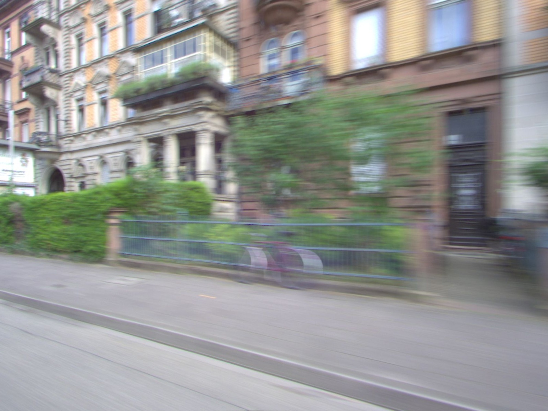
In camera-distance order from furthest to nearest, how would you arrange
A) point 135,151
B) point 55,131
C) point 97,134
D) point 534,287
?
point 55,131 → point 97,134 → point 135,151 → point 534,287

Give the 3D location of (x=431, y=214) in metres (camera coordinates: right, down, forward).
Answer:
(2.29, 0.13, 5.09)

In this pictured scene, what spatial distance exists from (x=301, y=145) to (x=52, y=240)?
801 cm

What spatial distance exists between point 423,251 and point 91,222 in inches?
317

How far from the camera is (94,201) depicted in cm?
871

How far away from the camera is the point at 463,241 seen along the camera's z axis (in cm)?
1039

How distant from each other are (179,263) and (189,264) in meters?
0.75

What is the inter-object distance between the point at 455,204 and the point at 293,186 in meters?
6.48

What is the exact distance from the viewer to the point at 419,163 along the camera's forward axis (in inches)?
245

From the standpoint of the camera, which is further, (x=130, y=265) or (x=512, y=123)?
(x=512, y=123)

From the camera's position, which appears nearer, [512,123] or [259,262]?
[259,262]

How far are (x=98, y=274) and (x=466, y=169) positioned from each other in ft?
34.4

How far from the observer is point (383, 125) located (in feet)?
18.8

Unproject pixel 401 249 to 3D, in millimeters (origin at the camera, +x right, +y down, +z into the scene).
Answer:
(2117, 712, 5773)

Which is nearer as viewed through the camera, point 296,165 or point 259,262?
point 259,262

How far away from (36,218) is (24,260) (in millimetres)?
1509

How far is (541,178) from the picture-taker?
21.7 ft

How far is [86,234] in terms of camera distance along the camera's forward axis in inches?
354

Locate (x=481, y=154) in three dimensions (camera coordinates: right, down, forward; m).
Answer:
(6.01, -1.41, 10.24)

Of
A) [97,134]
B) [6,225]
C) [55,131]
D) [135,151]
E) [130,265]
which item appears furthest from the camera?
[55,131]

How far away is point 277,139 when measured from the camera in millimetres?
8011

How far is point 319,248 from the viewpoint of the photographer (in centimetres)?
704

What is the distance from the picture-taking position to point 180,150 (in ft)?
51.1
